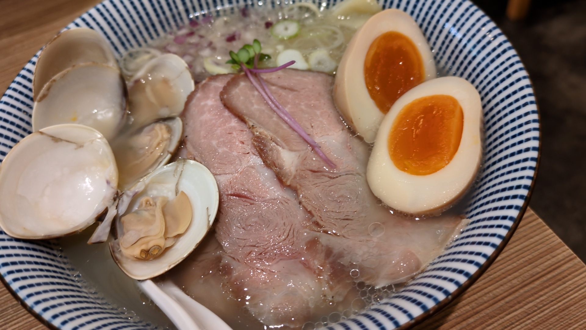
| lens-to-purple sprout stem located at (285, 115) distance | 8in |
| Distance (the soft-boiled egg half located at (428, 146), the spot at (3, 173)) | 6in |
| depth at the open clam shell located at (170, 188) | 7in |
